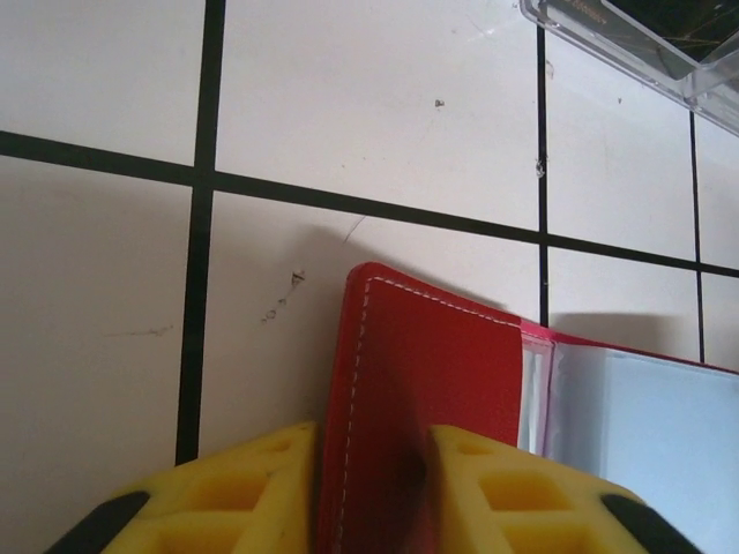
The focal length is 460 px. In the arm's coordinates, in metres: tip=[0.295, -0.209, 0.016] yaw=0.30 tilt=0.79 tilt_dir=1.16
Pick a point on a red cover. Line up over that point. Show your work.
Red cover: pixel (427, 357)
Spot straight below the gripper: (374, 445)
Gap right in the image ~ 0.012 m
Gap up in the image ~ 0.018 m
Image right, in the arm's axes = (cos(yaw), sin(yaw)) = (cos(0.30), sin(0.30)) = (0.955, 0.296)
Image up, in the arm's axes = (-sin(yaw), cos(yaw)) = (-0.296, 0.955)
Move = gap right * image right + gap up * image up = 0.012 * (0.955, 0.296) + 0.018 * (-0.296, 0.955) = (0.006, 0.021) m
Goal = tip + move = (0.295, -0.209) + (0.006, 0.021) = (0.301, -0.188) m
Distance to move = sqrt(0.006**2 + 0.021**2) = 0.022 m
Lined up to begin with (within 0.02 m)? 0.022 >= 0.02, so no
